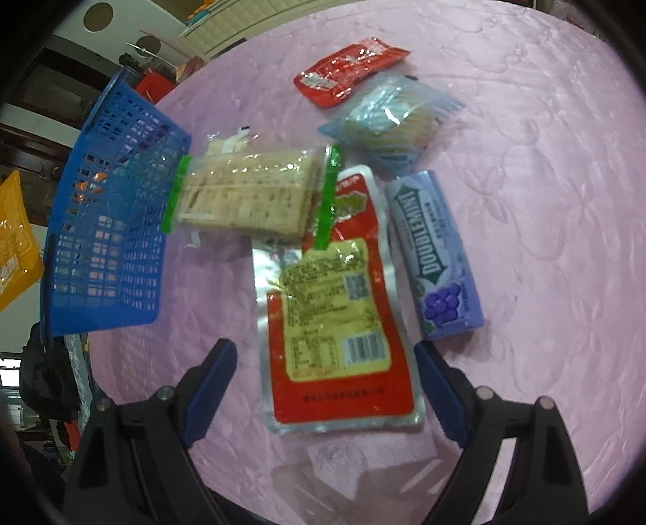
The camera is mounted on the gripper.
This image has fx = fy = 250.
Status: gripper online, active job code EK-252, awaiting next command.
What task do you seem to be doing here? Picking up or sorting packaged snacks
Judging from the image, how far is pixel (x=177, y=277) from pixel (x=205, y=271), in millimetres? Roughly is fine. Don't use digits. thirty-eight millimetres
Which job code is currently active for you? The active job code is EK-252.
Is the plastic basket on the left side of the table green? No, the plastic basket is blue.
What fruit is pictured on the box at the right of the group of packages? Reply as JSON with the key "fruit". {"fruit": "grapes"}
